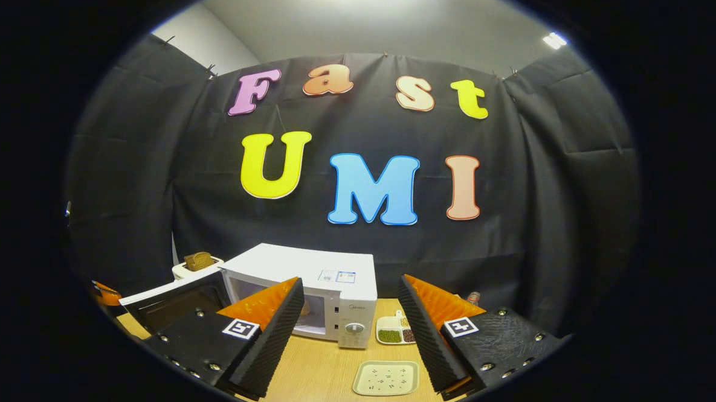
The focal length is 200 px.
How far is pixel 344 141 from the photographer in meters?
0.703

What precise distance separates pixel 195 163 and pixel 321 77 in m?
0.777

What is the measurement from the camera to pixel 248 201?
695mm

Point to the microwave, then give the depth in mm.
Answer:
(325, 279), 416 mm

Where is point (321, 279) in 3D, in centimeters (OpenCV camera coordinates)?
(-8.5, 21.0, 41.1)

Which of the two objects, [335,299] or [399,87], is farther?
[399,87]

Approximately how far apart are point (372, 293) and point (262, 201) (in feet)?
1.869

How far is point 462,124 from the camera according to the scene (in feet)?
2.284

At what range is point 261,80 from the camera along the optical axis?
712 mm

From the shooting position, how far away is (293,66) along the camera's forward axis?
0.718 m

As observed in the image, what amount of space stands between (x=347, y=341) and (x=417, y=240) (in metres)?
0.472

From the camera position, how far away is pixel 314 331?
40.7 cm

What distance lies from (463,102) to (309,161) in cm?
77.5

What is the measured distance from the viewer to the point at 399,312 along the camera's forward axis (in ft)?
1.842

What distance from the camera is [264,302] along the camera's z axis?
9.6 centimetres

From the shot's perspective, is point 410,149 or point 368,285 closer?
point 368,285

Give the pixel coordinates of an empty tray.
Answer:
(387, 377)

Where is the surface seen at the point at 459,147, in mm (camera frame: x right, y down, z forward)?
(423, -249, 691)
